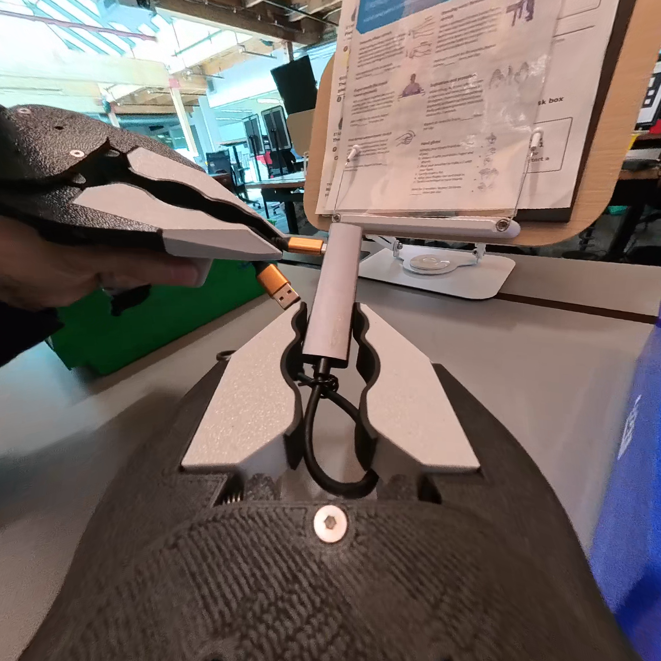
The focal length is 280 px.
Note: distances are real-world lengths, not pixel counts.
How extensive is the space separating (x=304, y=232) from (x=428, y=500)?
3008mm

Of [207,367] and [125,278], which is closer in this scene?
[125,278]

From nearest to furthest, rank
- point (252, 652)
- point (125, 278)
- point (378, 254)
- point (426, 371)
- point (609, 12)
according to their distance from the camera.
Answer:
point (252, 652) → point (426, 371) → point (125, 278) → point (609, 12) → point (378, 254)

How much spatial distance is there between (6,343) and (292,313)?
0.674 ft

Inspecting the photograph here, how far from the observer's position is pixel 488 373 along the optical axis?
0.252m

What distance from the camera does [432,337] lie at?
1.002ft

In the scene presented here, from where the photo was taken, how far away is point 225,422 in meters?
0.072

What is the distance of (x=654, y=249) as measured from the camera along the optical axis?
4.608ft

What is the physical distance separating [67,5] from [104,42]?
681 millimetres

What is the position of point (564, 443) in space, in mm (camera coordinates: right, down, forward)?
(161, 78, 191)

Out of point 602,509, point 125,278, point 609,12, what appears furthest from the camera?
point 609,12

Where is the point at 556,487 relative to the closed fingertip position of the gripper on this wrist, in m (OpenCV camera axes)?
(0.138, 0.110, 0.016)

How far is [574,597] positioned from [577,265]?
1.666ft

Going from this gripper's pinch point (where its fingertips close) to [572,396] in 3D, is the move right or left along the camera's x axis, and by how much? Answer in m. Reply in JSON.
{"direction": "right", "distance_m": 0.193}

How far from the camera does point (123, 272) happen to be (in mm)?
171

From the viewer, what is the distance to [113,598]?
4.1cm

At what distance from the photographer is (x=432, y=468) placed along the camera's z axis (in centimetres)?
6.3

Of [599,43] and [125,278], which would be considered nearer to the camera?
[125,278]

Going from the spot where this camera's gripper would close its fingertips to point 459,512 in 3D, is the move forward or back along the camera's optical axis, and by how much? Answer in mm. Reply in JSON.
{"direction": "back", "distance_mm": 101}

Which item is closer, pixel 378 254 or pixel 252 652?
pixel 252 652

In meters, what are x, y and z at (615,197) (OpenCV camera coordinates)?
(1.157, -0.541, 1.125)

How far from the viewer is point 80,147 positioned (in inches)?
5.83

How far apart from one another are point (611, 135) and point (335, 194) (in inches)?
10.64

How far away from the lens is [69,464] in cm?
21.8

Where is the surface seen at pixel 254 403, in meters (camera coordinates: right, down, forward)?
(-0.021, 0.021, 0.078)

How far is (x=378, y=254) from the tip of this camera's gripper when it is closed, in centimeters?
41.2

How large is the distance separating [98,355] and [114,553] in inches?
12.41
